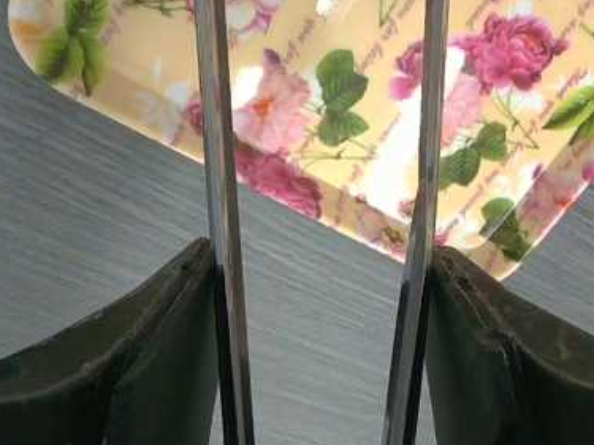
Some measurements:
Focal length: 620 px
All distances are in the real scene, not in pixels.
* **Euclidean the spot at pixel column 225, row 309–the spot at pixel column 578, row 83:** 17 cm
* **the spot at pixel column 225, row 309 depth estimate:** 14 cm
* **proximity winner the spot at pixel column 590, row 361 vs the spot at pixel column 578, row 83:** the spot at pixel column 590, row 361
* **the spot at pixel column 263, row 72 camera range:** 22 cm
